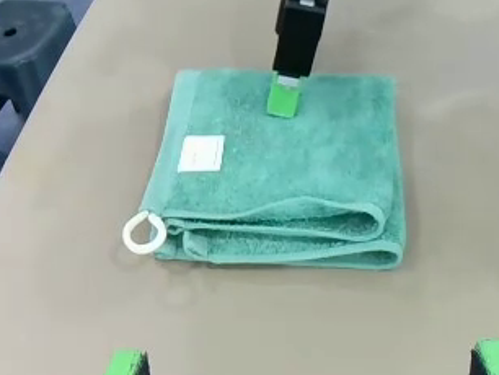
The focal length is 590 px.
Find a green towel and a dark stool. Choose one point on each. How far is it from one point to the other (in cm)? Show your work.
Green towel: at (305, 189), depth ≈ 41.1 cm
Dark stool: at (8, 52), depth ≈ 121.7 cm
Offset across the image ≈ 76.7 cm
Depth offset = 121.7 − 41.1 = 80.6 cm
Distance = √(offset across the image² + depth offset²) = √(76.7² + 80.6²) = 111.3 cm
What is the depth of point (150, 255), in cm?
39.6
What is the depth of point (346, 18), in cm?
58.1
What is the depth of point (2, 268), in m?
0.380
